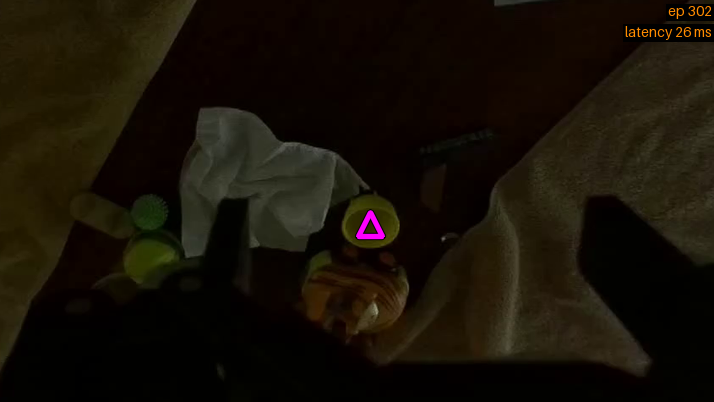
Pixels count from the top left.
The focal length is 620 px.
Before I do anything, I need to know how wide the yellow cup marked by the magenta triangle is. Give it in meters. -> ~0.062 meters
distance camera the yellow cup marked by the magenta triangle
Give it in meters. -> ~0.656 meters
